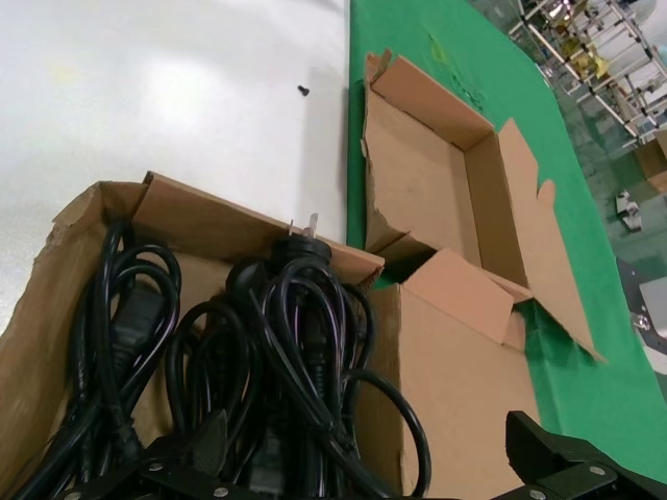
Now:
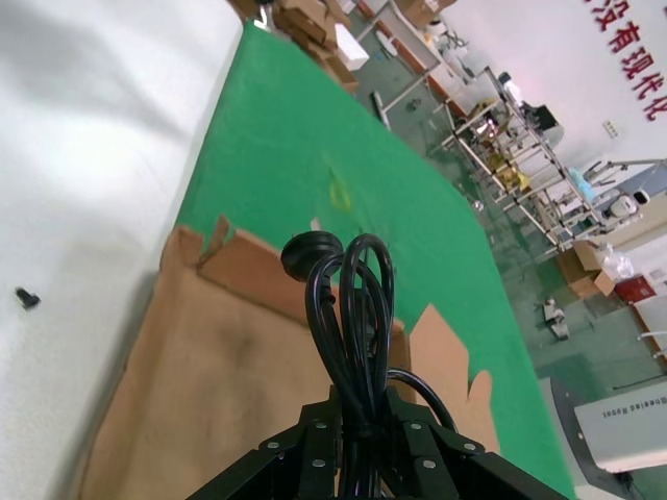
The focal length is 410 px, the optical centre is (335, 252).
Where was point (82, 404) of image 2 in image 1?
[337, 141]
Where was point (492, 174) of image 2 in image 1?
[565, 62]
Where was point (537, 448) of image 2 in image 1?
[590, 241]
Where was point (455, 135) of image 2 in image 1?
[525, 22]
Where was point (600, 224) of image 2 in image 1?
out of view
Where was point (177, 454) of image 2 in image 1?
[382, 171]
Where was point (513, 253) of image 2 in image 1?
[586, 150]
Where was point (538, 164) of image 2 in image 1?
[620, 45]
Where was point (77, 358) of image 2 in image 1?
[329, 122]
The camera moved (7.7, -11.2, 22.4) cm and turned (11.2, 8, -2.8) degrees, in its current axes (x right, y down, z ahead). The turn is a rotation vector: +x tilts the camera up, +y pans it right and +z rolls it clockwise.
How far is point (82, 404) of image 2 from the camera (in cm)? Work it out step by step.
In image 1: (337, 141)
Lens distortion: small
Corrected for the turn = (337, 141) rotated by (-11.2, -8, 2.8) degrees = (284, 222)
Disparity in x = 284 - 82 = 202 px
Pixels from centre = 284 - 335 = -51 px
Depth = (focal length * move right - pixels from centre * move ahead) / disparity = (410 * 7.7 - (-51) * 22.4) / 202 = (3157 - (-1142.4)) / 202 = 4299.4 / 202 = 21.3 cm
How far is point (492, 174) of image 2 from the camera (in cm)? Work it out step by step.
In image 1: (565, 62)
Lens distortion: small
Corrected for the turn = (565, 62) rotated by (-11.2, -8, 2.8) degrees = (489, 169)
Disparity in y = 169 - 174 = -5 px, too small to triangulate
Estimated depth ~ 442.9 cm
